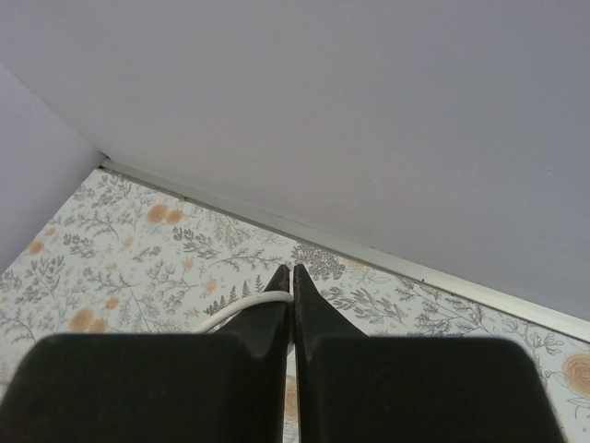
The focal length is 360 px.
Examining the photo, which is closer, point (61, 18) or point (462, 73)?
point (462, 73)

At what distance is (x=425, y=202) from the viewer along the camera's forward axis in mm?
352

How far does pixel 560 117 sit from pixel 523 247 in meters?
0.153

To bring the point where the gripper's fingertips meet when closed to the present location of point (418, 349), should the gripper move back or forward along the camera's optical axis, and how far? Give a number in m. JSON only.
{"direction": "back", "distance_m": 0.116}

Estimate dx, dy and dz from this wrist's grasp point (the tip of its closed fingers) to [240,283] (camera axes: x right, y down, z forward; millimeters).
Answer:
(-75, 61, 353)

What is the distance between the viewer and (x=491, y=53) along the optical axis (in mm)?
205

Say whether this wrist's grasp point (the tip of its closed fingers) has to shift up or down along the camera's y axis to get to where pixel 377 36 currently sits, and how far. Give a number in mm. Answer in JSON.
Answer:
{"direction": "up", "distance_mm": 142}

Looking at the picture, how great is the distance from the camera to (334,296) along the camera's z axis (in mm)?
453

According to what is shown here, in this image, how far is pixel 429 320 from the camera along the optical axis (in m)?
0.405

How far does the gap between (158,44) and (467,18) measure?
0.290 metres

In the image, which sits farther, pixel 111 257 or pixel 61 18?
pixel 111 257

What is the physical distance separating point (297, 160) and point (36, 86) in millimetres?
535

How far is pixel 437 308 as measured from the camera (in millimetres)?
409

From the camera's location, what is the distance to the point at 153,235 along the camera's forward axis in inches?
23.57

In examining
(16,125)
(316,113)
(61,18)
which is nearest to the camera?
(316,113)

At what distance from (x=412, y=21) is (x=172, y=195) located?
51.8 centimetres

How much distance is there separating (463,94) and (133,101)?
43.3 centimetres

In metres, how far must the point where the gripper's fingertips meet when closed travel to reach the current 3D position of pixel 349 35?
0.178

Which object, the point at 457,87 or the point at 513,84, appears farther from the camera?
the point at 457,87

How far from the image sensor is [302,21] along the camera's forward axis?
25.2cm

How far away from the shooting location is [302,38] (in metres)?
0.264

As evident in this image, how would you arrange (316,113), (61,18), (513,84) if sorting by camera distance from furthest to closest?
(61,18) > (316,113) > (513,84)

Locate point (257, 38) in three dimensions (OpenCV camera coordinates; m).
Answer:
(-0.030, -0.149, 0.286)

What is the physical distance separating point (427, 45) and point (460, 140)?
79 mm

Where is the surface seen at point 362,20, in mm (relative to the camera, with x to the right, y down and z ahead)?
(43, -131, 229)

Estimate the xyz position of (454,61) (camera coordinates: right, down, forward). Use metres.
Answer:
(0.098, -0.101, 0.220)

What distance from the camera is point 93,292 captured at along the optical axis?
572mm
